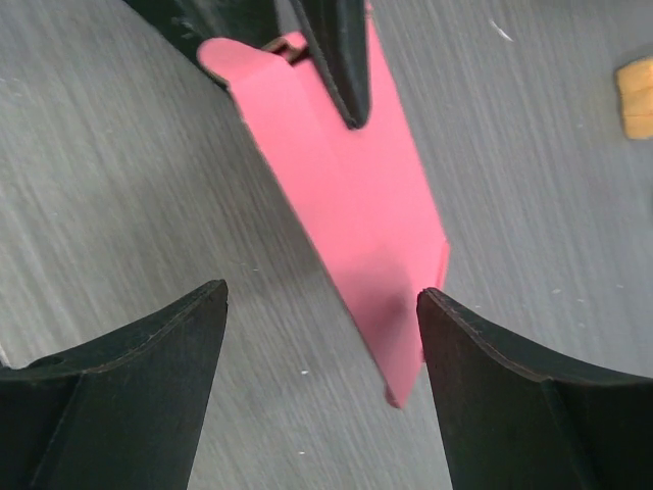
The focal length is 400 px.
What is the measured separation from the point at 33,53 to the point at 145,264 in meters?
0.112

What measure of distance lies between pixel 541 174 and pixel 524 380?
0.982 ft

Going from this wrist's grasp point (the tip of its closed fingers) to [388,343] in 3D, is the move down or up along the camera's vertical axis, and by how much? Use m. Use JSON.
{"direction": "down", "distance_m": 0.018}

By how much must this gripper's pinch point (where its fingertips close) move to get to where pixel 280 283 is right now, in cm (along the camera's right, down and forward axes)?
(-2.5, 0.5, 8.6)

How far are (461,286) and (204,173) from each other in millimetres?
193

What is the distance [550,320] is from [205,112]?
0.305 meters

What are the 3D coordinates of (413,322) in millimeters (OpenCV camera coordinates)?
(33, 30, 156)

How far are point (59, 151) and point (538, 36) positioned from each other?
0.348 m

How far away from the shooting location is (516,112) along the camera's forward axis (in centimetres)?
31.0

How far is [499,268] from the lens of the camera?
0.305m

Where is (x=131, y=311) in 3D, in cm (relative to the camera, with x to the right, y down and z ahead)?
(-10.1, 3.5, 20.4)

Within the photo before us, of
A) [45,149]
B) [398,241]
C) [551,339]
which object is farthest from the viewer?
[551,339]

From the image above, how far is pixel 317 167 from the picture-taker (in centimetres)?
11.7

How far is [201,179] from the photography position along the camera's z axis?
0.712ft

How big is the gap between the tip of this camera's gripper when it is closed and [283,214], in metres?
0.096

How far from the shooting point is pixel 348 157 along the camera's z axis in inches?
5.10

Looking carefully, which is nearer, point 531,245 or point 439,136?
point 439,136

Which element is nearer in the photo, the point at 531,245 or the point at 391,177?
the point at 391,177

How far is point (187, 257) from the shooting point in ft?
0.704

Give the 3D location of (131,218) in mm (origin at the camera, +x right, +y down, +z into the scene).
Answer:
(-101, -13, 204)

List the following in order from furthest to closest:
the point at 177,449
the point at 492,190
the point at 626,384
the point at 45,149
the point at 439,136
the point at 492,190 → the point at 439,136 → the point at 45,149 → the point at 177,449 → the point at 626,384

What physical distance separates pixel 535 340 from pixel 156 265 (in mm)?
289

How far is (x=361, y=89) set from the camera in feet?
0.388

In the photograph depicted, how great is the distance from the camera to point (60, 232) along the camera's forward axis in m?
0.191

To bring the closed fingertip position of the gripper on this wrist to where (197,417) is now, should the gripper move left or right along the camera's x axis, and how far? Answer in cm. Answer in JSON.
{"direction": "left", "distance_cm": 3.6}

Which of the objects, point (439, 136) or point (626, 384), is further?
point (439, 136)

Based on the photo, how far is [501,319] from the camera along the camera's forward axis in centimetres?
30.6
